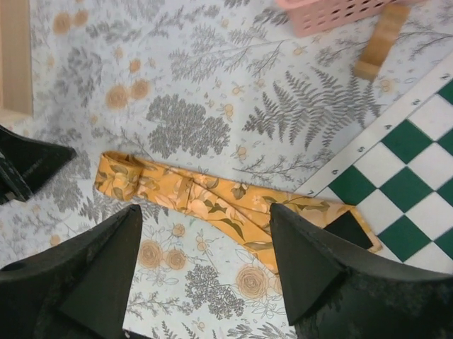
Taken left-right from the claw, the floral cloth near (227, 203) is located 1.1 inches right.
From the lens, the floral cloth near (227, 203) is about 15.3 inches away.
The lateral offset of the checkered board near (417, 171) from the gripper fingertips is 8.8 inches right.
